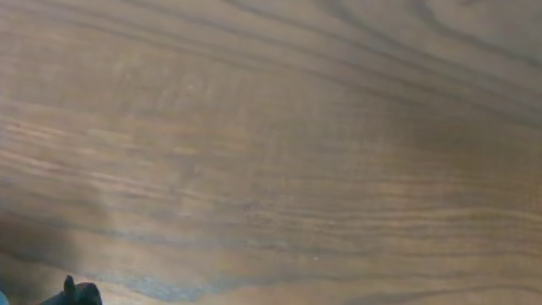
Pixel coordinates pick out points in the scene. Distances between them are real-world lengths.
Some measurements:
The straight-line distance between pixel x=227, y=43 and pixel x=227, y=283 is 18.3 centimeters.
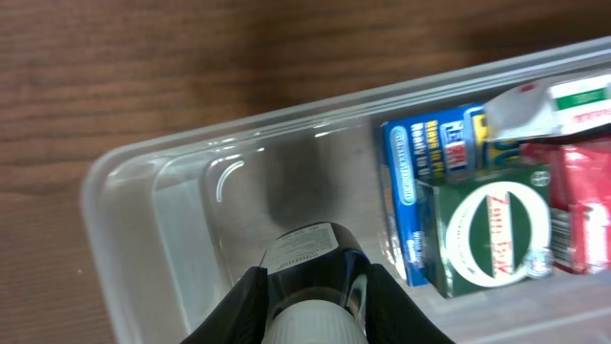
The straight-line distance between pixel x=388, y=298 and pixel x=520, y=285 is 20.6 centimeters.
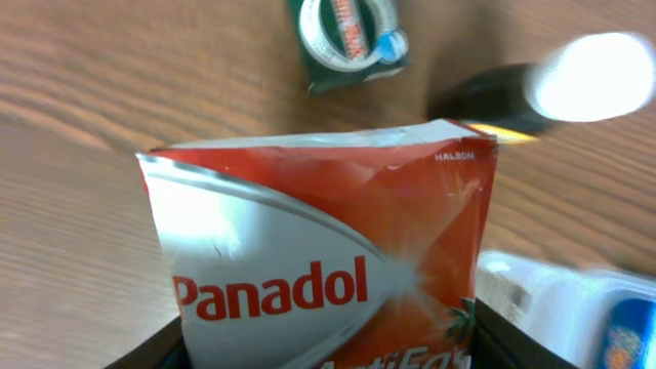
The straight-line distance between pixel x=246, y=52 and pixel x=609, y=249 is 29.8 centimeters.
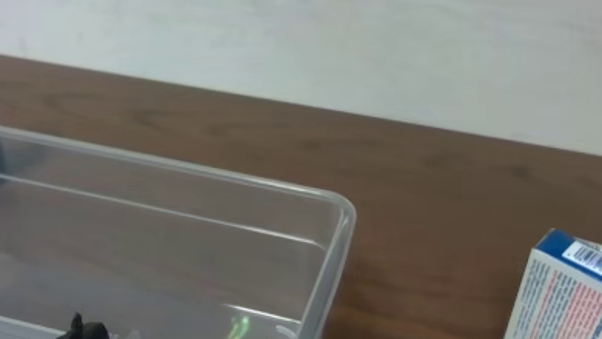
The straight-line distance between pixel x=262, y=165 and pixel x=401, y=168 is 14.2 centimeters.
